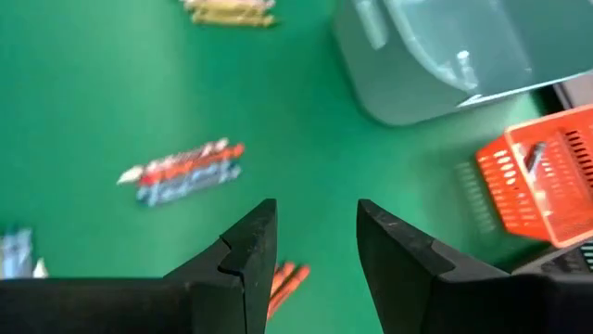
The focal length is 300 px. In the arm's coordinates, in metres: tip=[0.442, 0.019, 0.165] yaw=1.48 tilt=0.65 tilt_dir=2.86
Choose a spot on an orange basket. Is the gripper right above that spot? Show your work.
Orange basket: at (542, 213)
Where the gripper would land: (281, 236)
Gap right in the picture ≈ 0.224 m
Gap up in the picture ≈ 0.017 m
Picture right, in the arm's axes = (cos(yaw), sin(yaw)) = (cos(1.48), sin(1.48)) = (0.091, 0.996)
Picture up, in the arm's axes = (-sin(yaw), cos(yaw)) = (-0.996, 0.091)
Move = gap right · picture right + gap up · picture up = 0.224 · (0.091, 0.996) + 0.017 · (-0.996, 0.091) = (0.003, 0.225) m
Goal = tip + move = (0.442, 0.019) + (0.003, 0.225) = (0.445, 0.244) m
Distance to move = √(0.003² + 0.225²) = 0.225 m
Lined up (within 0.02 m)? 0.225 ≥ 0.02, so no
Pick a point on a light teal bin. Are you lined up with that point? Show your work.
Light teal bin: at (443, 55)
Where the gripper would land: (281, 236)
Gap right in the picture ≈ 0.189 m
Gap up in the picture ≈ 0.207 m
Picture right, in the arm's axes = (cos(yaw), sin(yaw)) = (cos(1.48), sin(1.48)) = (0.091, 0.996)
Picture up, in the arm's axes = (-sin(yaw), cos(yaw)) = (-0.996, 0.091)
Move = gap right · picture right + gap up · picture up = 0.189 · (0.091, 0.996) + 0.207 · (-0.996, 0.091) = (-0.189, 0.207) m
Goal = tip + move = (0.442, 0.019) + (-0.189, 0.207) = (0.253, 0.226) m
Distance to move = √((-0.189)² + 0.207²) = 0.280 m
Lined up (within 0.02 m)? 0.280 ≥ 0.02, so no
